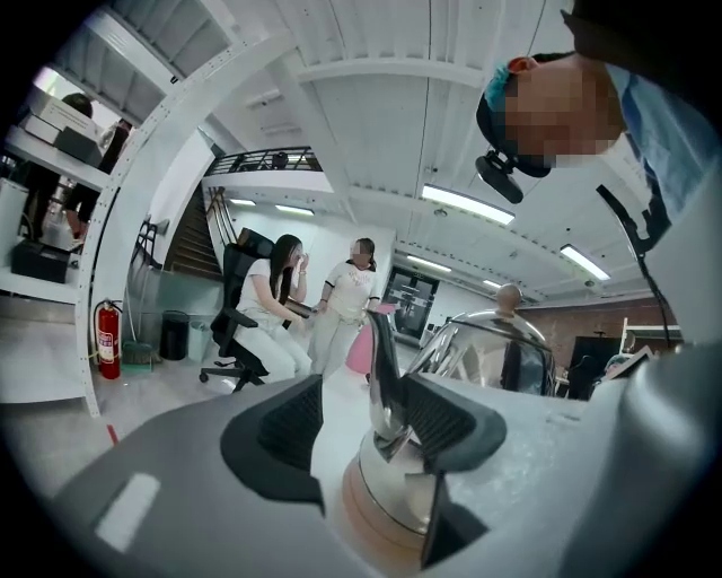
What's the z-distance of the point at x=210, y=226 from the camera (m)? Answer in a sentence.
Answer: It's about 3.25 m away.
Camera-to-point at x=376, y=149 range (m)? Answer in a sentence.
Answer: It's about 1.80 m away.
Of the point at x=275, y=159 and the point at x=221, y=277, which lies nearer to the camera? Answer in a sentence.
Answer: The closer one is the point at x=221, y=277.
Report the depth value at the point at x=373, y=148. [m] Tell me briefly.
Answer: Approximately 1.79 m.
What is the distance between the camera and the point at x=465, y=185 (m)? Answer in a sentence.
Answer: It's roughly 1.82 m from the lens.
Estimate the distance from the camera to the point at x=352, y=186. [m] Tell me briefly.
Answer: Somewhere near 2.72 m.
